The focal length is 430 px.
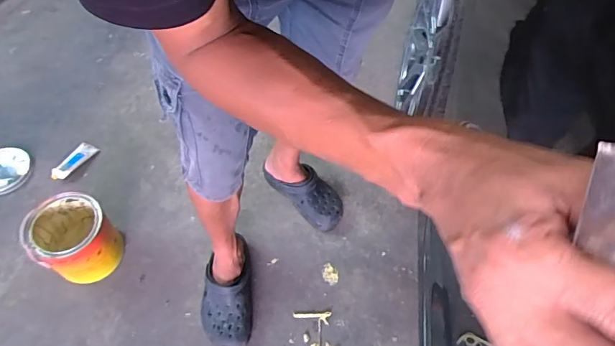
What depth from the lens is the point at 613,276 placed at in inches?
6.79

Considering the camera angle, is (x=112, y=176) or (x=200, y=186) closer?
(x=200, y=186)

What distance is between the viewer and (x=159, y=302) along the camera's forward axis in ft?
3.282

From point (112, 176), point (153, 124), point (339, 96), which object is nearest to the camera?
point (339, 96)

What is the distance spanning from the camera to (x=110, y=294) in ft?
3.303

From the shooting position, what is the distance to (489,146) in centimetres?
22.5

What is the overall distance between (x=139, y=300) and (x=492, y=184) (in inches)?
38.50

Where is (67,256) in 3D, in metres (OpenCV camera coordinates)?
(-0.503, 0.176, 0.901)

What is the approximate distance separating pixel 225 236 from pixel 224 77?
0.612 metres

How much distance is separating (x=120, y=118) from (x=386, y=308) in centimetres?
96.5

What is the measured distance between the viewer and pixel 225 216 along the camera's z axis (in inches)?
32.10

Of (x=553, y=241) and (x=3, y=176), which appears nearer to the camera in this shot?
(x=553, y=241)

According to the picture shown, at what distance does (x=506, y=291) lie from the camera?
196 millimetres

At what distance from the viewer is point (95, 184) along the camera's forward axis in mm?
1176

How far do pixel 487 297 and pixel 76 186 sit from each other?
1.202m

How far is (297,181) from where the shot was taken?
112.1 centimetres

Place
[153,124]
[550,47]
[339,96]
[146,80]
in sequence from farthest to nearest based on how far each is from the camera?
[146,80], [153,124], [550,47], [339,96]

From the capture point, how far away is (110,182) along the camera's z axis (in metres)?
1.182

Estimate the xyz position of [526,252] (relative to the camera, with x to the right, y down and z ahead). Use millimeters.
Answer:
(95, 34, 185)

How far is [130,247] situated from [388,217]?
2.188 feet

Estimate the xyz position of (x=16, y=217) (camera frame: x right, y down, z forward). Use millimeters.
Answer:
(-755, 114, 1111)

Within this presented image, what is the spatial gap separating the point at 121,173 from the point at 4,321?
0.439 metres

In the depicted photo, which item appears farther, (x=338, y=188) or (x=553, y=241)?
(x=338, y=188)
